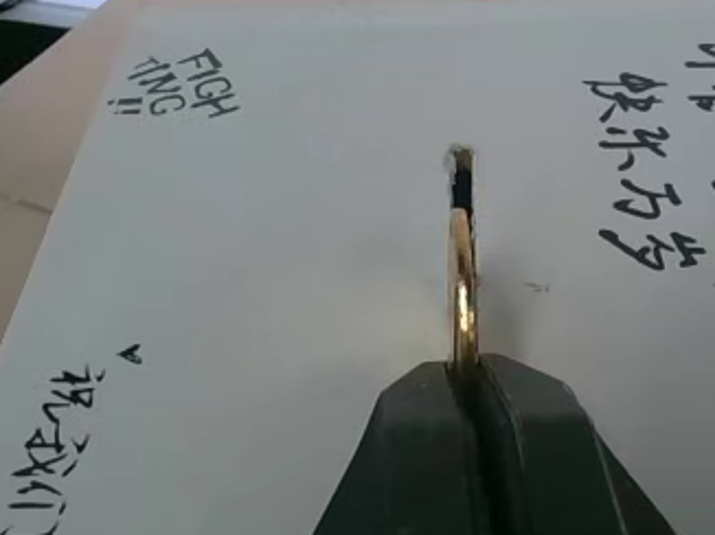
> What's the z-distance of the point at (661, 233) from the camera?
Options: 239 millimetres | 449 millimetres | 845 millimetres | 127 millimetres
127 millimetres
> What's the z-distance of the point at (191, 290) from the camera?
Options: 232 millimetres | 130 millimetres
130 millimetres
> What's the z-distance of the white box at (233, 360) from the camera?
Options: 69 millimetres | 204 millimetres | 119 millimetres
119 millimetres
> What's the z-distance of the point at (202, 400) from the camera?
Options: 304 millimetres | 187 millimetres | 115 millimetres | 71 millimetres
115 millimetres
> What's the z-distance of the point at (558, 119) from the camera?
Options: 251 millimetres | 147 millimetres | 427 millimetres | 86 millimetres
147 millimetres
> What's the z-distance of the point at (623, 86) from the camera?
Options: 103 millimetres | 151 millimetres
151 millimetres
